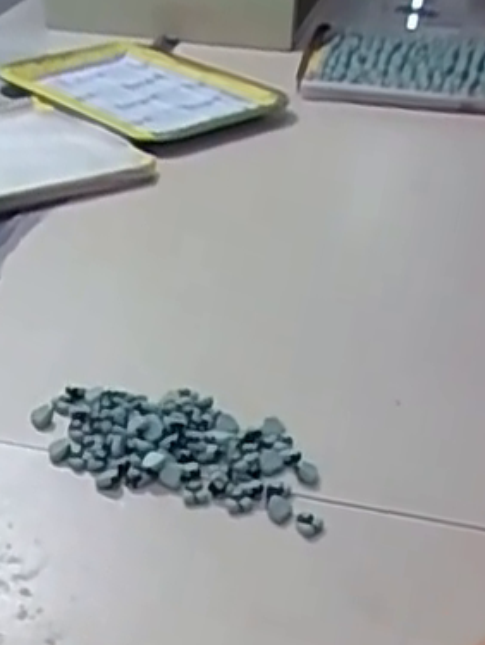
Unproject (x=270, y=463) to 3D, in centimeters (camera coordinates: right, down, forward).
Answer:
(1.4, 7.1, 51.1)

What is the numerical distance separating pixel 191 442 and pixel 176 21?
0.895m

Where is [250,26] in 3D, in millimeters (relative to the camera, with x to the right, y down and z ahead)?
(7, -358, 1289)

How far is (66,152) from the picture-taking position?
885mm

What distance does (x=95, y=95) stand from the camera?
3.342 ft

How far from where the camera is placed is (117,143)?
2.888ft

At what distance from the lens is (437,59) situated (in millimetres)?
1133

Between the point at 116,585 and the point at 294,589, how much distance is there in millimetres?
78

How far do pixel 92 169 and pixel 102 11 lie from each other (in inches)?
20.44

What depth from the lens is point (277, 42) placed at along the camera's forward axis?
1265 millimetres

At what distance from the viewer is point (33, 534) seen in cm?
45.7

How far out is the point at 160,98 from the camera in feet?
3.316

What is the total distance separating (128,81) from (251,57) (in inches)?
6.98

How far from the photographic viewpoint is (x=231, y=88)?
40.71 inches

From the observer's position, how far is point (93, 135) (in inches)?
35.47

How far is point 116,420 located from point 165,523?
0.073 m

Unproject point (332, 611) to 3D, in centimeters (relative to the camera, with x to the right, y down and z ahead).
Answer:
(3.9, 12.4, 43.3)
